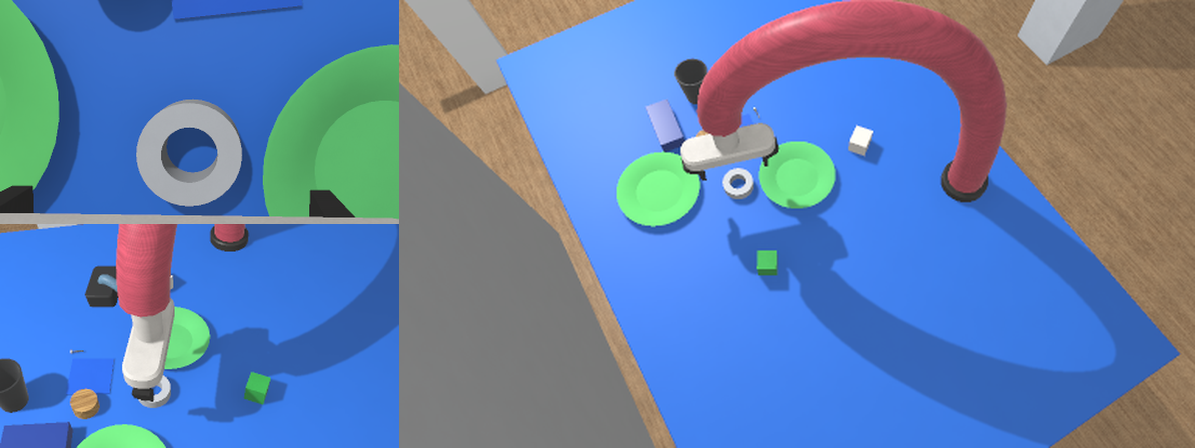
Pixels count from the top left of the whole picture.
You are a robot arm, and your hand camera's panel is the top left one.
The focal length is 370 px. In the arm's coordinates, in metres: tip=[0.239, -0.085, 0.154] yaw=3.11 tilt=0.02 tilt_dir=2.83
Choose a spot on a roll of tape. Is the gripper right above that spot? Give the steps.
Roll of tape: pixel (177, 179)
Where the gripper would land: (192, 157)
Offset right in the image: about -0.007 m
Offset up in the image: about -0.008 m
Image right, in the arm's axes = (cos(yaw), sin(yaw)) = (cos(3.11), sin(3.11)) = (-1.000, 0.032)
Image up, in the arm's axes = (-sin(yaw), cos(yaw)) = (-0.032, -1.000)
Move = offset right * image right + offset up * image up = -0.007 * (-1.000, 0.032) + (-0.008) * (-0.032, -1.000) = (0.007, 0.008) m
New position = tip + move = (0.239, -0.085) + (0.007, 0.008) = (0.246, -0.077) m
Distance to move = sqrt(0.007^2 + 0.008^2) = 0.011 m
Lined up (within 0.02 m)? 0.011 < 0.02, so yes
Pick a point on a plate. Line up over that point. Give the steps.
Plate: pixel (397, 144)
Where the gripper would land: (192, 157)
Offset right in the image: about 0.126 m
Offset up in the image: about 0.010 m
Image right, in the arm's axes = (cos(yaw), sin(yaw)) = (cos(3.11), sin(3.11)) = (-1.000, 0.032)
Image up, in the arm's axes = (-sin(yaw), cos(yaw)) = (-0.032, -1.000)
Move = offset right * image right + offset up * image up = 0.126 * (-1.000, 0.032) + 0.010 * (-0.032, -1.000) = (-0.126, -0.006) m
New position = tip + move = (0.239, -0.085) + (-0.126, -0.006) = (0.113, -0.091) m
Distance to move = sqrt((-0.126)^2 + (-0.006)^2) = 0.126 m
Lined up before moving (within 0.02 m)? 0.126 >= 0.02, so no
